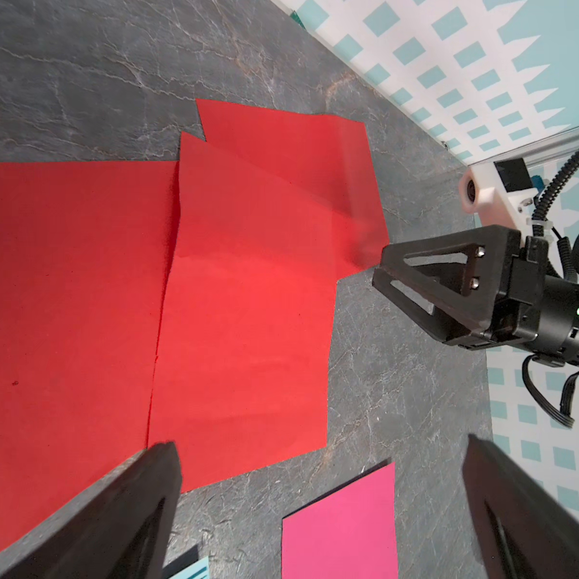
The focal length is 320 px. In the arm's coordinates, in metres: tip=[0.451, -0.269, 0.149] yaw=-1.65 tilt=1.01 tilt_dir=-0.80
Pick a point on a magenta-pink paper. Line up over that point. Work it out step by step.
Magenta-pink paper: pixel (339, 535)
Where the gripper would land: (151, 414)
Offset right in the image ≈ 0.165 m
Offset up in the image ≈ -0.112 m
Image right, in the arm's axes = (cos(yaw), sin(yaw)) = (cos(-1.65), sin(-1.65)) = (-0.079, -0.997)
Image up, in the arm's axes = (-sin(yaw), cos(yaw)) = (0.997, -0.079)
Move = offset right · image right + offset up · image up = 0.165 · (-0.079, -0.997) + (-0.112) · (0.997, -0.079) = (-0.125, -0.156) m
Target = tip + move = (0.451, -0.269) + (-0.125, -0.156) = (0.326, -0.425) m
Length of the move = √((-0.125)² + (-0.156)²) = 0.200 m
Lined up before the move (within 0.02 m)? 0.200 ≥ 0.02, so no
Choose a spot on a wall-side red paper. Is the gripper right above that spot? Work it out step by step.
Wall-side red paper: pixel (8, 262)
Where the gripper would land: (151, 414)
Offset right in the image ≈ -0.070 m
Offset up in the image ≈ 0.070 m
Image right, in the arm's axes = (cos(yaw), sin(yaw)) = (cos(-1.65), sin(-1.65)) = (-0.079, -0.997)
Image up, in the arm's axes = (-sin(yaw), cos(yaw)) = (0.997, -0.079)
Move = offset right · image right + offset up · image up = -0.070 · (-0.079, -0.997) + 0.070 · (0.997, -0.079) = (0.075, 0.064) m
Target = tip + move = (0.451, -0.269) + (0.075, 0.064) = (0.526, -0.205) m
Length of the move = √(0.075² + 0.064²) = 0.099 m
Lined up (within 0.02 m)? 0.099 ≥ 0.02, so no
